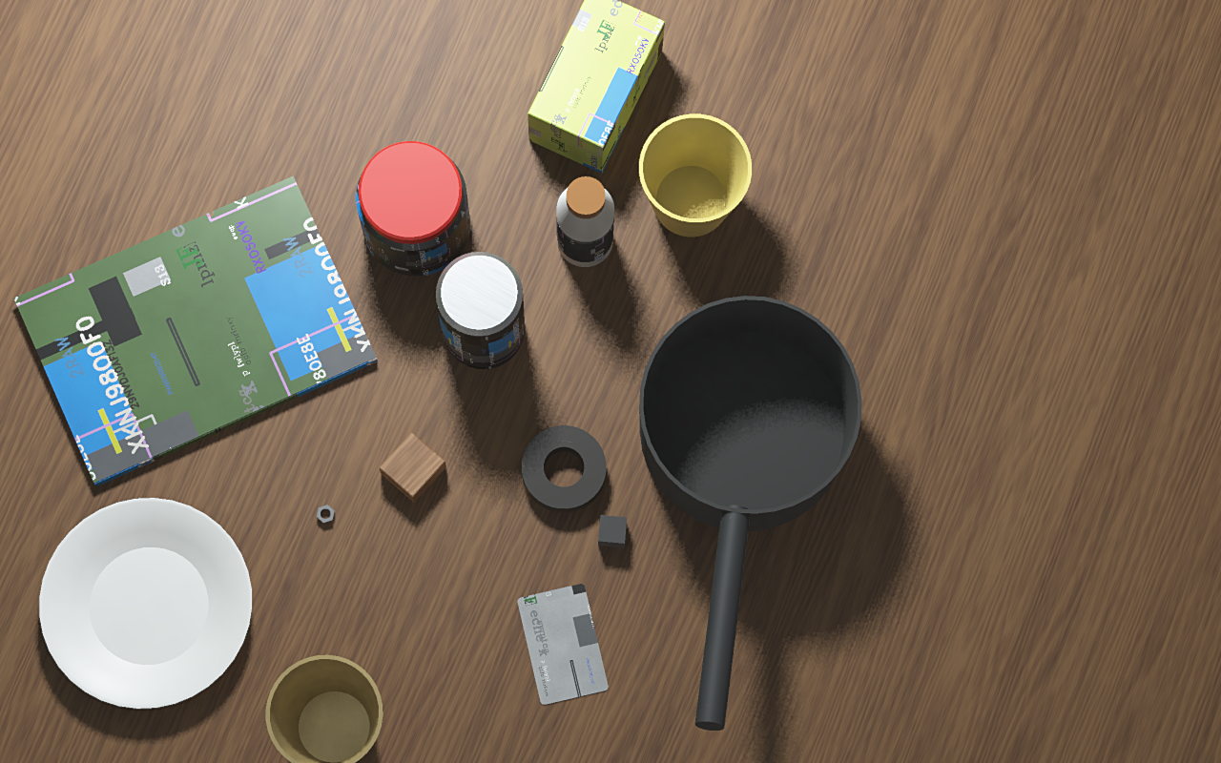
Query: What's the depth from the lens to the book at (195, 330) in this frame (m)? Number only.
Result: 2.39
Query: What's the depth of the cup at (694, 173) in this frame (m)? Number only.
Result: 2.43
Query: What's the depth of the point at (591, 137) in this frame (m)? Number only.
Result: 2.37
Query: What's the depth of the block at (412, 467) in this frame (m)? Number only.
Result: 2.36
